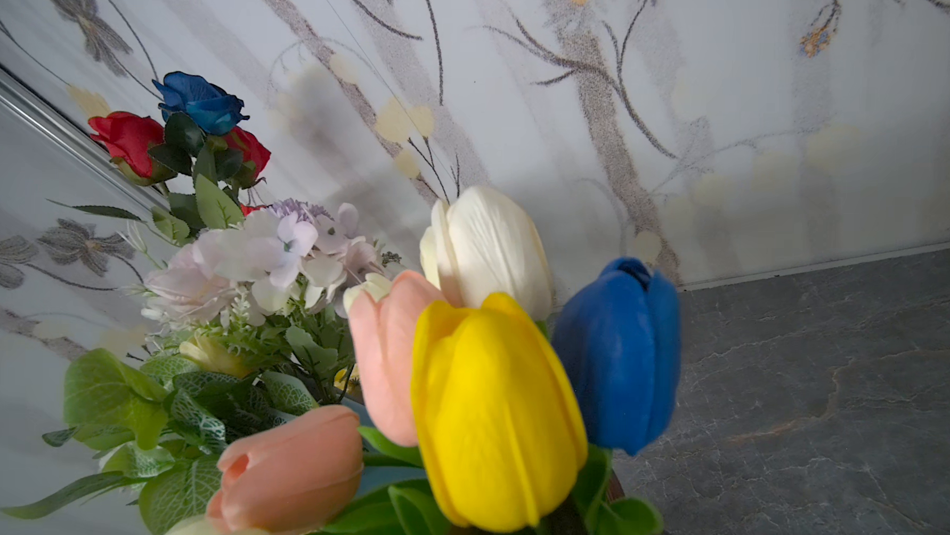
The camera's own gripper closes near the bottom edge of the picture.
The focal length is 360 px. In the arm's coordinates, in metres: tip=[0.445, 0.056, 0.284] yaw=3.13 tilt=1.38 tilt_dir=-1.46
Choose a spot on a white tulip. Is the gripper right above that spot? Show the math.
White tulip: pixel (489, 247)
Where the gripper would land: below the picture
Offset right in the picture ≈ 0.017 m
Offset up in the picture ≈ 0.049 m
Picture right, in the arm's axes = (cos(yaw), sin(yaw)) = (cos(3.13), sin(3.13)) = (-1.000, 0.012)
Picture up, in the arm's axes = (-sin(yaw), cos(yaw)) = (-0.012, -1.000)
Move = offset right × picture right + offset up × picture up = 0.017 × (-1.000, 0.012) + 0.049 × (-0.012, -1.000) = (-0.018, -0.049) m
Target = tip + move = (0.445, 0.056) + (-0.018, -0.049) = (0.427, 0.007) m
Length of the move = √((-0.018)² + (-0.049)²) = 0.052 m
Lined up (within 0.02 m)? 0.052 ≥ 0.02, so no
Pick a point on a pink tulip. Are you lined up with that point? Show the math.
Pink tulip: pixel (387, 352)
Where the gripper would land: below the picture
Offset right in the picture ≈ -0.011 m
Offset up in the picture ≈ 0.023 m
Picture right, in the arm's axes = (cos(yaw), sin(yaw)) = (cos(3.13), sin(3.13)) = (-1.000, 0.012)
Picture up, in the arm's axes = (-sin(yaw), cos(yaw)) = (-0.012, -1.000)
Move = offset right × picture right + offset up × picture up = -0.011 × (-1.000, 0.012) + 0.023 × (-0.012, -1.000) = (0.011, -0.023) m
Target = tip + move = (0.445, 0.056) + (0.011, -0.023) = (0.456, 0.033) m
Length of the move = √(0.011² + (-0.023)²) = 0.025 m
Lined up (within 0.02 m)? 0.025 ≥ 0.02, so no
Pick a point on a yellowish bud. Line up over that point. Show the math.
Yellowish bud: pixel (212, 352)
Where the gripper would land: below the picture
Offset right in the picture ≈ -0.203 m
Offset up in the picture ≈ 0.117 m
Picture right, in the arm's axes = (cos(yaw), sin(yaw)) = (cos(3.13), sin(3.13)) = (-1.000, 0.012)
Picture up, in the arm's axes = (-sin(yaw), cos(yaw)) = (-0.012, -1.000)
Move = offset right × picture right + offset up × picture up = -0.203 × (-1.000, 0.012) + 0.117 × (-0.012, -1.000) = (0.202, -0.119) m
Target = tip + move = (0.445, 0.056) + (0.202, -0.119) = (0.647, -0.063) m
Length of the move = √(0.202² + (-0.119)²) = 0.234 m
Lined up before the move (within 0.02 m)? 0.234 ≥ 0.02, so no
